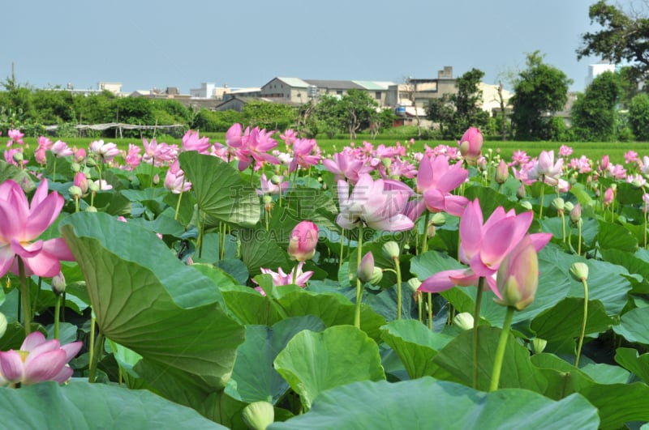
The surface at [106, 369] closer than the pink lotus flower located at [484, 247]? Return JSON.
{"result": false}
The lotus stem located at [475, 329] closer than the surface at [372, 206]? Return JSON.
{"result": true}
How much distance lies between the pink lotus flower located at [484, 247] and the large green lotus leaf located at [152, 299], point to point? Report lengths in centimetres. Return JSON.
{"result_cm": 54.7}
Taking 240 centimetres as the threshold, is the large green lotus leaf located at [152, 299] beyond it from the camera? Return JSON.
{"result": false}
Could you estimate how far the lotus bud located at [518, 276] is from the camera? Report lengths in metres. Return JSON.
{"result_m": 1.386}
